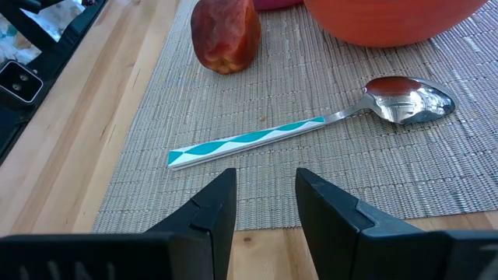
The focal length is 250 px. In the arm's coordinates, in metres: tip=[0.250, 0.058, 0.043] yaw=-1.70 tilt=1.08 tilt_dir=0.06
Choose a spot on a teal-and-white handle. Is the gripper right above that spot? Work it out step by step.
Teal-and-white handle: pixel (185, 156)
Spot straight below the gripper: (295, 225)
Offset right in the image: about -0.075 m
Offset up in the image: about 0.055 m
Image right, in the arm's axes = (cos(yaw), sin(yaw)) = (cos(-1.70), sin(-1.70)) = (-0.129, -0.992)
Image up, in the arm's axes = (-sin(yaw), cos(yaw)) = (0.992, -0.129)
Move = offset right * image right + offset up * image up = -0.075 * (-0.129, -0.992) + 0.055 * (0.992, -0.129) = (0.064, 0.067) m
New position = tip + move = (0.250, 0.058) + (0.064, 0.067) = (0.314, 0.125) m
Length of the move = sqrt(0.064^2 + 0.067^2) = 0.093 m
Lined up (within 0.02 m)? 0.093 >= 0.02, so no
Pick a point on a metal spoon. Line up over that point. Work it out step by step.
Metal spoon: pixel (408, 100)
Spot straight below the gripper: (295, 225)
Offset right in the image: about 0.082 m
Offset up in the image: about 0.065 m
Image right, in the arm's axes = (cos(yaw), sin(yaw)) = (cos(-1.70), sin(-1.70)) = (-0.129, -0.992)
Image up, in the arm's axes = (-sin(yaw), cos(yaw)) = (0.992, -0.129)
Move = offset right * image right + offset up * image up = 0.082 * (-0.129, -0.992) + 0.065 * (0.992, -0.129) = (0.054, -0.090) m
New position = tip + move = (0.250, 0.058) + (0.054, -0.090) = (0.304, -0.032) m
Length of the move = sqrt(0.054^2 + (-0.090)^2) = 0.105 m
Lined up to begin with (within 0.02 m)? 0.105 >= 0.02, so no
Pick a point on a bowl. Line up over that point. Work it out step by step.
Bowl: pixel (369, 22)
Spot straight below the gripper: (295, 225)
Offset right in the image: about 0.070 m
Offset up in the image: about 0.107 m
Image right, in the arm's axes = (cos(yaw), sin(yaw)) = (cos(-1.70), sin(-1.70)) = (-0.129, -0.992)
Image up, in the arm's axes = (-sin(yaw), cos(yaw)) = (0.992, -0.129)
Move = offset right * image right + offset up * image up = 0.070 * (-0.129, -0.992) + 0.107 * (0.992, -0.129) = (0.097, -0.083) m
New position = tip + move = (0.250, 0.058) + (0.097, -0.083) = (0.347, -0.025) m
Length of the move = sqrt(0.097^2 + (-0.083)^2) = 0.128 m
Lined up to begin with (within 0.02 m)? 0.128 >= 0.02, so no
